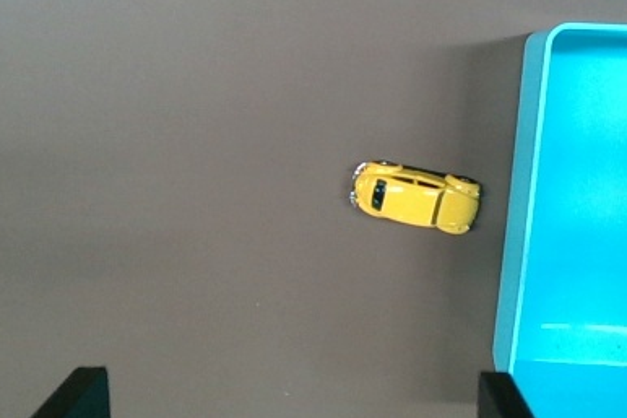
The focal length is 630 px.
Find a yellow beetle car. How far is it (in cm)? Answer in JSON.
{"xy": [419, 197], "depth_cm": 51.6}
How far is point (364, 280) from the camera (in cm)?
57.1
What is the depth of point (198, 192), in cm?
55.6
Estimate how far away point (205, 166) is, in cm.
55.0
